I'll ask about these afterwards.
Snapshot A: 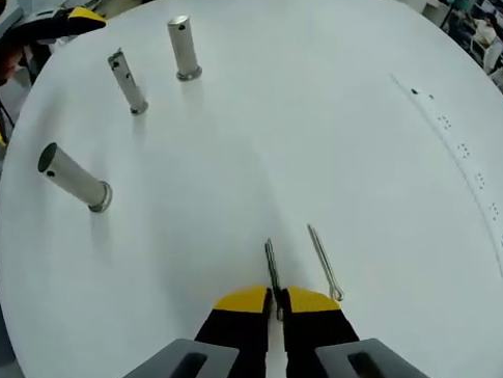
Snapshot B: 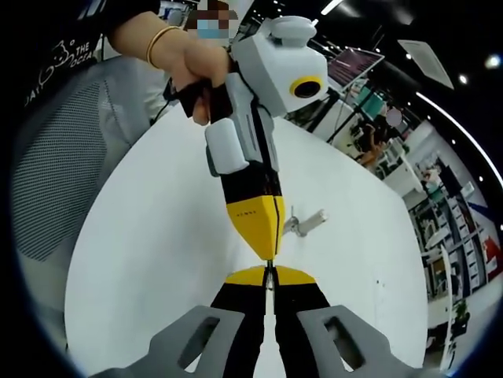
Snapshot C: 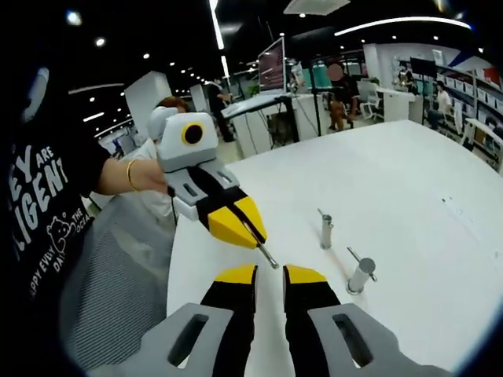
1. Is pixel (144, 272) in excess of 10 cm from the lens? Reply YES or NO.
YES
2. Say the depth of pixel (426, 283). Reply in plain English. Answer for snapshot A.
Relative to the camera, pixel (426, 283) sits at a depth of 12 cm.
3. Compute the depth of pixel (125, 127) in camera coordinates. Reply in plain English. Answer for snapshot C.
The camera is separated from pixel (125, 127) by 269 cm.
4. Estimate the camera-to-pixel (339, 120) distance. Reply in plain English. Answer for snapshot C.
Along the camera's viewing axis, pixel (339, 120) is 202 cm out.
